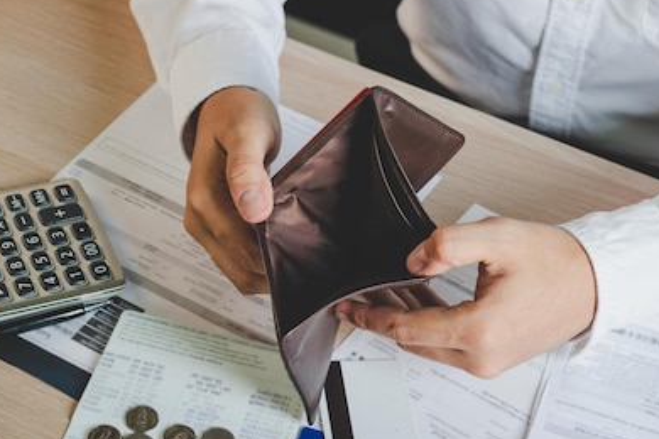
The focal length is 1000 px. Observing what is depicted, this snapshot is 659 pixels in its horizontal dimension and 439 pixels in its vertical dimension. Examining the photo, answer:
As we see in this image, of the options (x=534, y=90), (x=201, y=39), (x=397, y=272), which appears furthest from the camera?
(x=534, y=90)

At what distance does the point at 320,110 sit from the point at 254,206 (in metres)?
0.26

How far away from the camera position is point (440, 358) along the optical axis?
0.72 m

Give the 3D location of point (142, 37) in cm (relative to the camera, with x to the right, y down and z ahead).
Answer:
(-18, -17, 97)

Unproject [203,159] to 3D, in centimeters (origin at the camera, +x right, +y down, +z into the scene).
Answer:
(-10, -5, 78)

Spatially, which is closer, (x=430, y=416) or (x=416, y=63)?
(x=430, y=416)

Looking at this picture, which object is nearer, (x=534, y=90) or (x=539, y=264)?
(x=539, y=264)

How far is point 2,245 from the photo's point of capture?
0.77m

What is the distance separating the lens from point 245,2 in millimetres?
897

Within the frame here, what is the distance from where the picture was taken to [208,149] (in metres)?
0.78

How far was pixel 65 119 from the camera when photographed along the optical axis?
2.93ft

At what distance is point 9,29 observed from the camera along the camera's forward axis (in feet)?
3.18

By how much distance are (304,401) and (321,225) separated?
0.13 m

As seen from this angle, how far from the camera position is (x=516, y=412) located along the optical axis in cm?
72

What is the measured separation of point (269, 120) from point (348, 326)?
0.17 metres

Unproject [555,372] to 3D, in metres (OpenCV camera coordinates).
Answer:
(0.17, 0.11, 0.75)

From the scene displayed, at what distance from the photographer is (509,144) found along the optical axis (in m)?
0.88

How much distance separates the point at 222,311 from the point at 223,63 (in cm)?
21

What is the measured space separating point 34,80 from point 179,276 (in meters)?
0.27

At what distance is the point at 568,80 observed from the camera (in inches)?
40.8

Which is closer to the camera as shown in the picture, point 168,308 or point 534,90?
point 168,308

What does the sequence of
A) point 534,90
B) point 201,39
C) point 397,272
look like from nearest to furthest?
point 397,272 → point 201,39 → point 534,90

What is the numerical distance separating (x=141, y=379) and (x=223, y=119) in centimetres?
21
